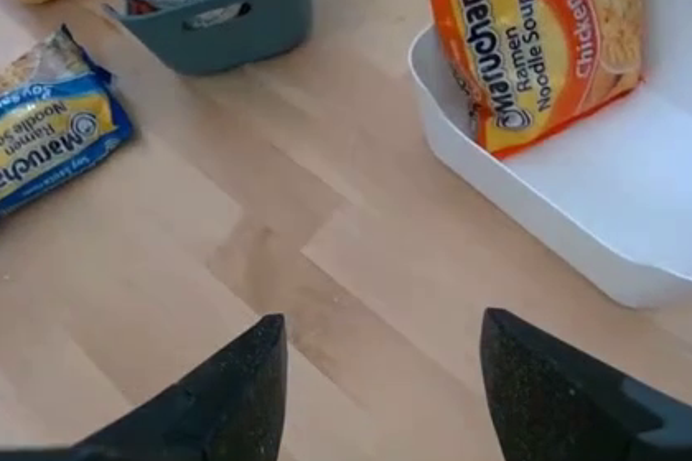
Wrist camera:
Q: Does pointing the jaws straight at the orange-yellow noodle packet at (x=529, y=38) require an upward or a downward shift in the gripper camera image?
A. down
B. up
A: B
Q: What side-to-side motion aligns the claw with the orange-yellow noodle packet at (x=529, y=38)?
A. right: 9.6 centimetres
B. left: 9.6 centimetres
A: A
Q: Estimate the straight-line distance from the gripper tips to the white bin at (x=663, y=188).
A. 28.6 centimetres
B. 15.7 centimetres
A: A
Q: Please report the distance between the lens and the orange-yellow noodle packet at (x=529, y=38).
A. 76.0 centimetres
B. 29.2 centimetres
C. 18.1 centimetres
D. 47.1 centimetres
A: B
